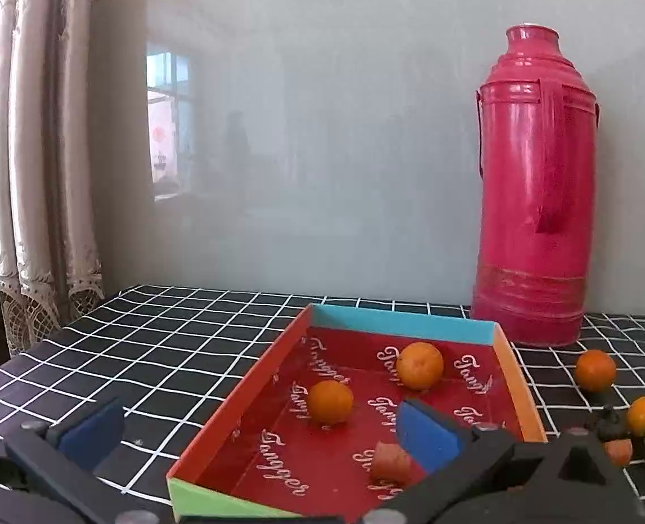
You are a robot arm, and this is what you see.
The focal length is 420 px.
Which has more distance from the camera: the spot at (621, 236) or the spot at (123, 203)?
spot at (123, 203)
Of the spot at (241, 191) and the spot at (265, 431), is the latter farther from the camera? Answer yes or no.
No
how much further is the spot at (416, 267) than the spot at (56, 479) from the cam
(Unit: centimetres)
52.3
